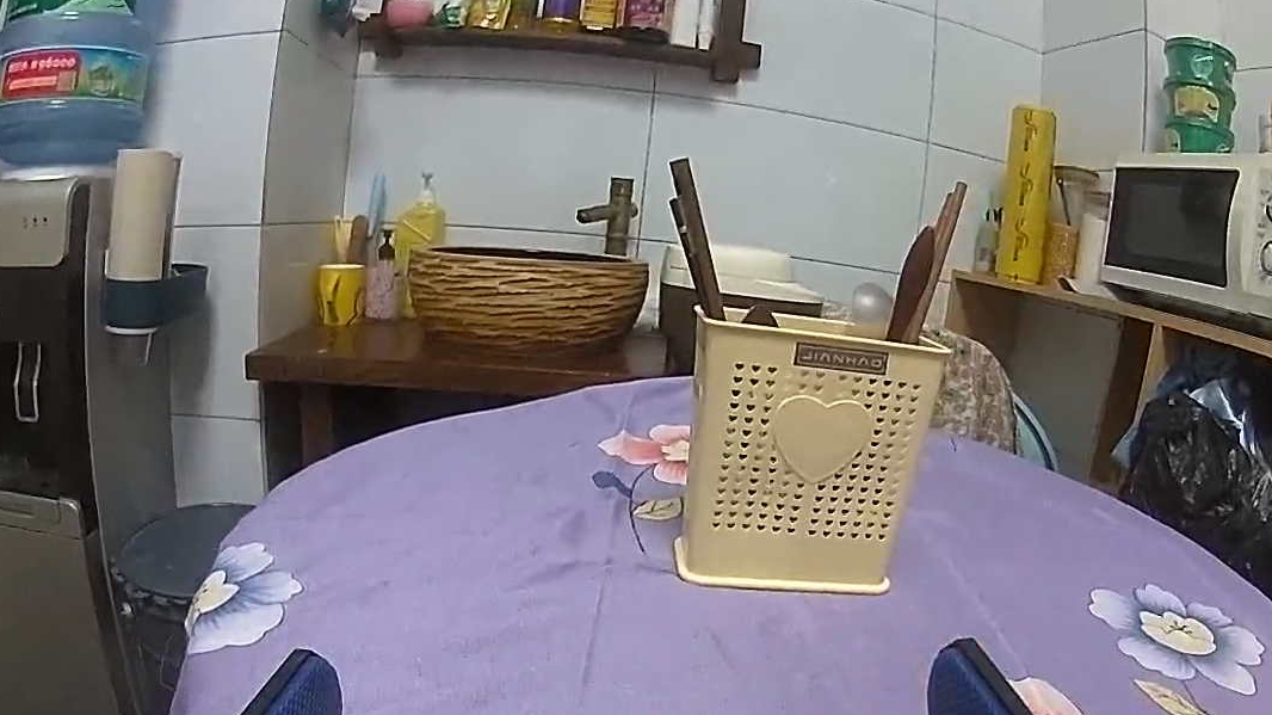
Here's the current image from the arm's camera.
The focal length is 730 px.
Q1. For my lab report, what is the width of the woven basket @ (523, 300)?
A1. About 141 millimetres.

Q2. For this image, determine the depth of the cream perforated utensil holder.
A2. About 390 millimetres.

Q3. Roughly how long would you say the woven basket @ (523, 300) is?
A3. About 344 millimetres.

